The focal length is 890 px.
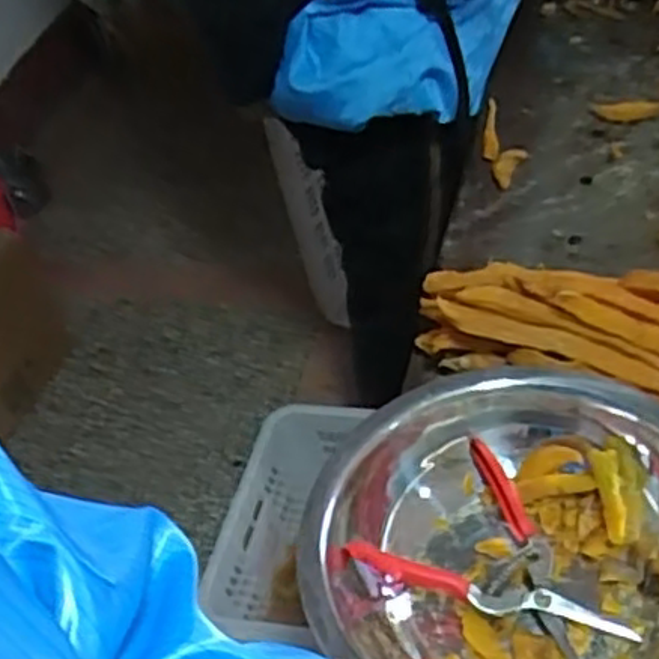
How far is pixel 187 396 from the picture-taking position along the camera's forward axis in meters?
1.845

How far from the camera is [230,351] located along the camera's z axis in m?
1.900

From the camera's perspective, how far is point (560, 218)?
2.774ft

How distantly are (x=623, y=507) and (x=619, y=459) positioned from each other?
35mm

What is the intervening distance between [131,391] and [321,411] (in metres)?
0.672

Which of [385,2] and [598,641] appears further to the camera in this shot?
[385,2]

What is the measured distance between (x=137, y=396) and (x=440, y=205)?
1073 millimetres

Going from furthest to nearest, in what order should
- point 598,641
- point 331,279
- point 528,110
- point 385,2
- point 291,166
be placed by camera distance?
point 331,279 > point 291,166 > point 528,110 > point 385,2 > point 598,641

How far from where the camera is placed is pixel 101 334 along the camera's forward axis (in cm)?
204.8

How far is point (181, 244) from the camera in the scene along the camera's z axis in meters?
2.174

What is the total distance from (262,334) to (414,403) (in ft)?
4.397

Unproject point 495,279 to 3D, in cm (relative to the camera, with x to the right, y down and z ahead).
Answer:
(12.3, -3.7, 65.3)

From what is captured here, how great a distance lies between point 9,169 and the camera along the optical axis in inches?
94.53

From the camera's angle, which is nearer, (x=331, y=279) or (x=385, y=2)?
(x=385, y=2)

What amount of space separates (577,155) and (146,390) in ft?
3.944

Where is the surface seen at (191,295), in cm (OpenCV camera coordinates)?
(-31.2, -7.3, 218.5)

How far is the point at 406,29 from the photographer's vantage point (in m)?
0.853

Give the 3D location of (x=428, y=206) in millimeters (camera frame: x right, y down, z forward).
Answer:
(108, -131, 975)

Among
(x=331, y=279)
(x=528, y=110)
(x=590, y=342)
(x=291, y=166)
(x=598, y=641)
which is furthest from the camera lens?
(x=331, y=279)

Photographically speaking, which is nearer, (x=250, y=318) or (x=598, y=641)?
(x=598, y=641)

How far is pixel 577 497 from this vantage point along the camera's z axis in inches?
23.96

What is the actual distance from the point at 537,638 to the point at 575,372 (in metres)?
0.191

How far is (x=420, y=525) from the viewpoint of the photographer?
62.9 centimetres
